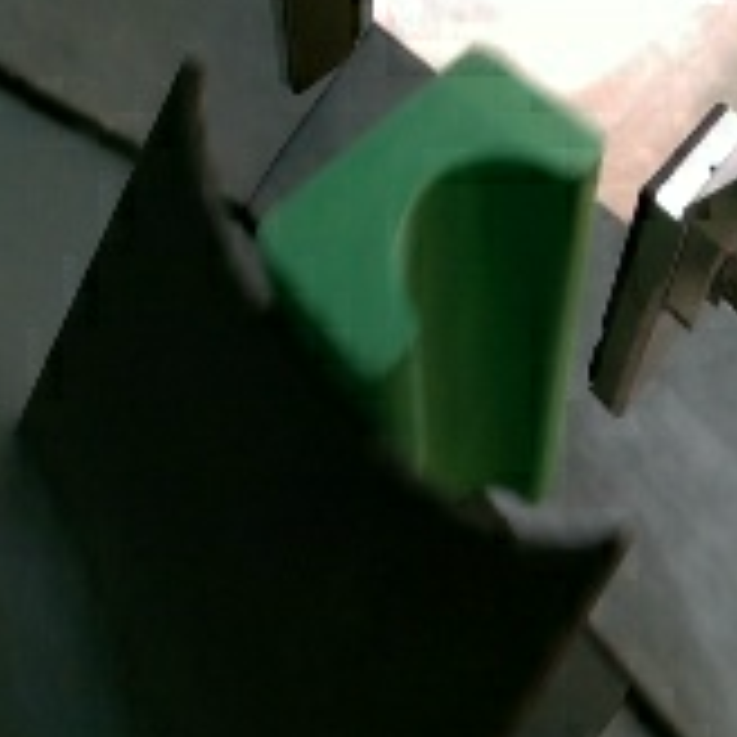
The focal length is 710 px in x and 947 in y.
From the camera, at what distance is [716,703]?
0.954 ft

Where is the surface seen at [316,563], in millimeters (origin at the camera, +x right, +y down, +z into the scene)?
(-8, 24, 118)

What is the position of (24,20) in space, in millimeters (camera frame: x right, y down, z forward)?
(-165, -126, 341)

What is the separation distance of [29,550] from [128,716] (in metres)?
0.03

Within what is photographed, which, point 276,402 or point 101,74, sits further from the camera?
point 101,74

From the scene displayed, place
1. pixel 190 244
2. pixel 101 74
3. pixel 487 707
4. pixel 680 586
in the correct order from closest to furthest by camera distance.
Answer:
pixel 487 707 < pixel 190 244 < pixel 680 586 < pixel 101 74

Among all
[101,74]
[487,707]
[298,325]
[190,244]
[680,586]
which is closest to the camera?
[487,707]

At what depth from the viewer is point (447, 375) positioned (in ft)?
0.56

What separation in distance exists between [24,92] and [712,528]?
1.209ft

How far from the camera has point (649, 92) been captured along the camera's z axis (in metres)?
0.54

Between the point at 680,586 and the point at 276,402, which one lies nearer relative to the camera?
the point at 276,402

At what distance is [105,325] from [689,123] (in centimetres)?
49.9

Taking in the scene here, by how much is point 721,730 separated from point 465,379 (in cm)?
19.9

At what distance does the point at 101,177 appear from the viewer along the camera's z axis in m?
0.34

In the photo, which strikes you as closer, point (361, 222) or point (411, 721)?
point (411, 721)

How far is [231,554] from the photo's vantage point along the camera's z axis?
0.13 m

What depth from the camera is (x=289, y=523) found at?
123mm

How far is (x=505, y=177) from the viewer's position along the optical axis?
134mm

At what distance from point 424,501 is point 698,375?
1.088ft

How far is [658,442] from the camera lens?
362mm

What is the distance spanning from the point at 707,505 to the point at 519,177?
0.26 metres

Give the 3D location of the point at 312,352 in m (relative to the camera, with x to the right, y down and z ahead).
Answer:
(-0.010, -0.002, 0.123)

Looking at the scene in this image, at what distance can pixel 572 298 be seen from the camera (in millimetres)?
150
